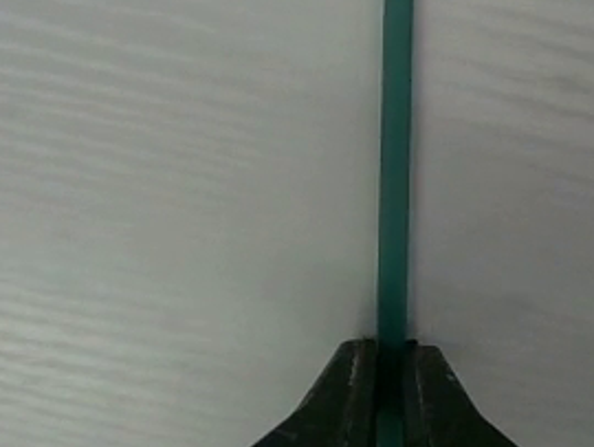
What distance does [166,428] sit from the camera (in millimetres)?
156

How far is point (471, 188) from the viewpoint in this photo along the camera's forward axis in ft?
0.459

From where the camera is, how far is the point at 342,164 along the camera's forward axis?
0.140 metres

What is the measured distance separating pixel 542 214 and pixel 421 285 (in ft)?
0.077

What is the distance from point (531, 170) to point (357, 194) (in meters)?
0.029

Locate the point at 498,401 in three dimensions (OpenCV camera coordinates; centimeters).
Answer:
(3.6, 3.2, 15.0)

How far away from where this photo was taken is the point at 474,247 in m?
0.143

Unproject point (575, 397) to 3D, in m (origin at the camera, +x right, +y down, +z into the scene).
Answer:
(0.049, 0.031, 0.149)

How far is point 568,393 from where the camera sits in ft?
0.489

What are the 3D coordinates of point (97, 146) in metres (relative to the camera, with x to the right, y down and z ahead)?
(-0.031, -0.012, 0.142)

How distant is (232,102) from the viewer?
0.139 metres

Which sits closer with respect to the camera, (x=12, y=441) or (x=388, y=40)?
(x=388, y=40)

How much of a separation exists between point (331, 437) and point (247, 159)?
0.056 m

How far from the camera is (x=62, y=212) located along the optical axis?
5.74 inches

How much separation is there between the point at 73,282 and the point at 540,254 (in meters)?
0.078

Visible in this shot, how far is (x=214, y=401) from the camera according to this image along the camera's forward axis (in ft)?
0.504

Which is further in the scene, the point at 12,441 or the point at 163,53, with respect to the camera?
the point at 12,441

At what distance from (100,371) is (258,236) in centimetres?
3.7

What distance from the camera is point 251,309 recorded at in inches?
5.84

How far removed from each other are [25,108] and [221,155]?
0.103ft
